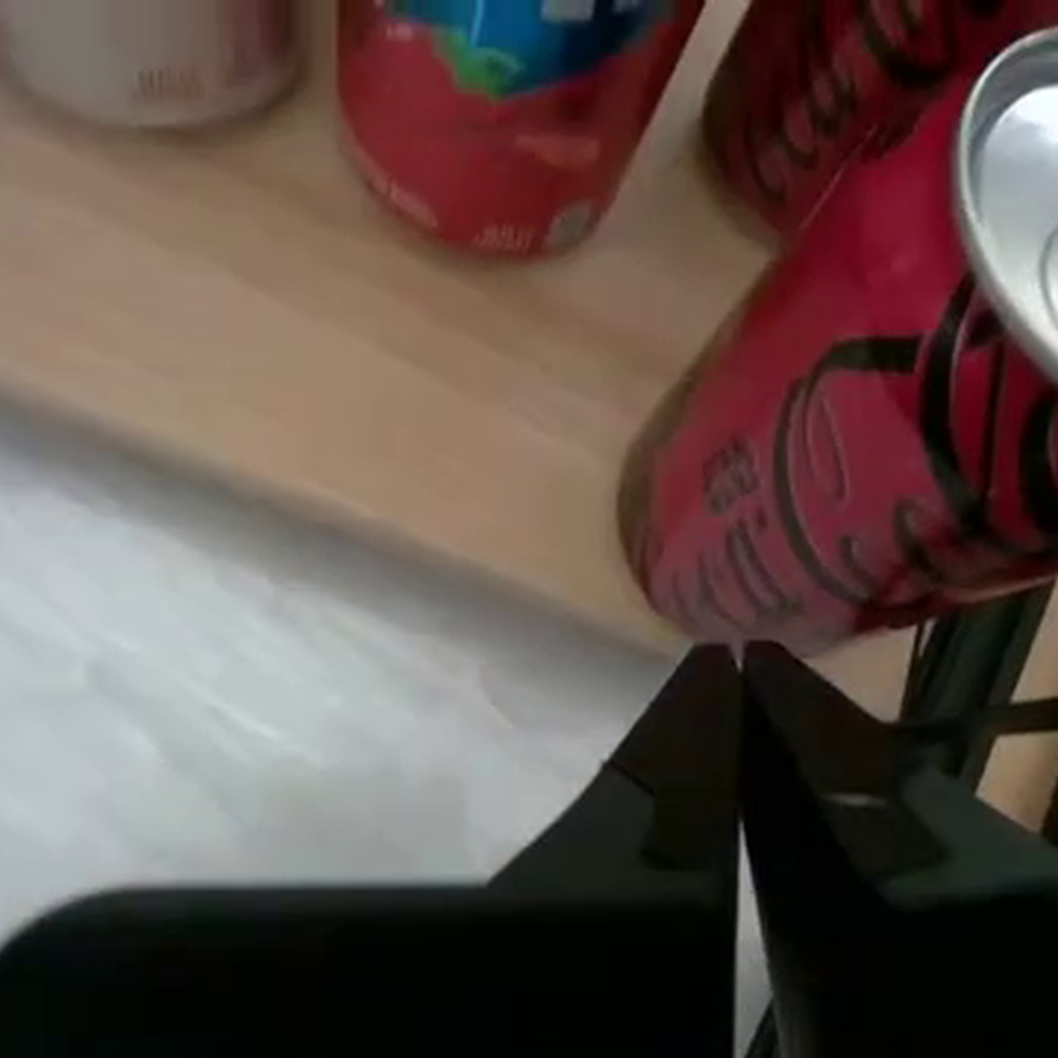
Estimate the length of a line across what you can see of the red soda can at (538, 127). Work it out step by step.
Physical span ≈ 6.2 cm
Opposite edges: (348, 127), (645, 127)
Span in the image = 645 - 348 = 297 px
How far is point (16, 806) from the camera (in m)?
0.201
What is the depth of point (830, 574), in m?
0.146
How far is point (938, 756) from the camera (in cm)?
25.3
